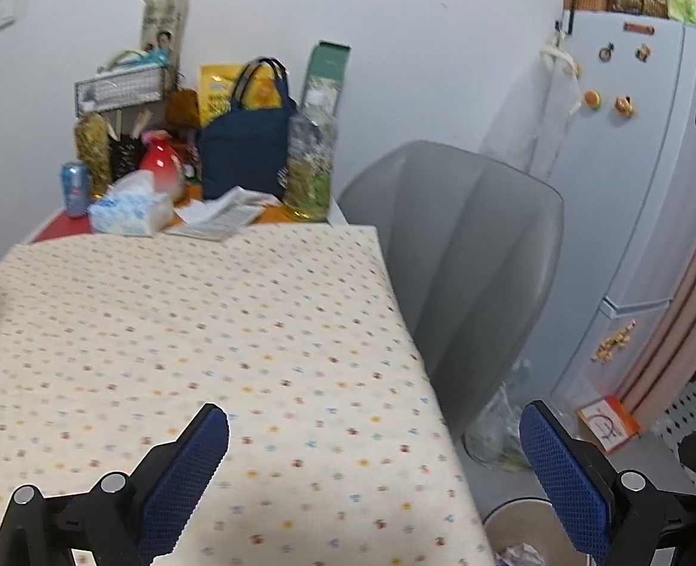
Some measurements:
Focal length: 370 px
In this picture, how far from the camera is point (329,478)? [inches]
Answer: 10.1 in
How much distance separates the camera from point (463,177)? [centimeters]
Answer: 68.6 cm
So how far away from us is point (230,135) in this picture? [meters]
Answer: 0.636 m
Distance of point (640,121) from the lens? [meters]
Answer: 0.673 m
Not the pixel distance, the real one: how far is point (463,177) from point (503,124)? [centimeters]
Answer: 54.8 cm
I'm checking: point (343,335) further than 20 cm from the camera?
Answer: yes
